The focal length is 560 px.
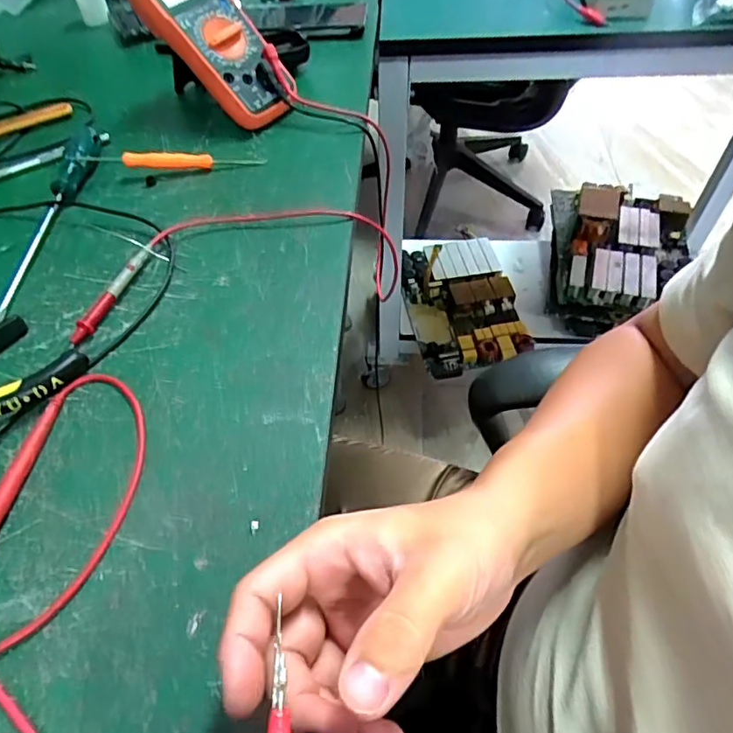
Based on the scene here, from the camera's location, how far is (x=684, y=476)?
9.64 inches

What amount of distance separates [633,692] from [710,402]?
135mm

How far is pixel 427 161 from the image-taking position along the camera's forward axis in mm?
1346

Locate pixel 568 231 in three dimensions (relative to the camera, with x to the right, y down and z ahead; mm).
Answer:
(411, -275, 1160)

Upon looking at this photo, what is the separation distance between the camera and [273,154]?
0.532m

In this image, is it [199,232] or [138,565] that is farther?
[199,232]

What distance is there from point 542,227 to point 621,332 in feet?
4.079

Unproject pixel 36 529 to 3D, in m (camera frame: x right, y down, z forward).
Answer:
(-0.186, 0.092, 0.304)

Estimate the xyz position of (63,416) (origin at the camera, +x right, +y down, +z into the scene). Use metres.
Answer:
(-0.195, 0.032, 0.350)

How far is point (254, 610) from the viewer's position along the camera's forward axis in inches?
8.33

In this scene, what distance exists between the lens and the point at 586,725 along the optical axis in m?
0.274

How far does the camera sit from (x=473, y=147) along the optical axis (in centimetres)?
167.9

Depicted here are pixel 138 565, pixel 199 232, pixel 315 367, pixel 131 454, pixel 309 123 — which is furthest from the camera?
pixel 309 123

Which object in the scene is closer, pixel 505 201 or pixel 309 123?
pixel 309 123

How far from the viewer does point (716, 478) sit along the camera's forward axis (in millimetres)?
228

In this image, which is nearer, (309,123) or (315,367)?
(315,367)

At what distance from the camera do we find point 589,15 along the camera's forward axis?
67.8 cm

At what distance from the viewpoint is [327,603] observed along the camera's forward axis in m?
0.232

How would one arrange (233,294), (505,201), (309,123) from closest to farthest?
(233,294), (309,123), (505,201)

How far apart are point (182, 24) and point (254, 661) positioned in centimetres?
54.6

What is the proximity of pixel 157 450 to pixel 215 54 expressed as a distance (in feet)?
1.280

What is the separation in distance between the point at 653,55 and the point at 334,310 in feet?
1.935

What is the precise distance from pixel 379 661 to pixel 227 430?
0.189 meters
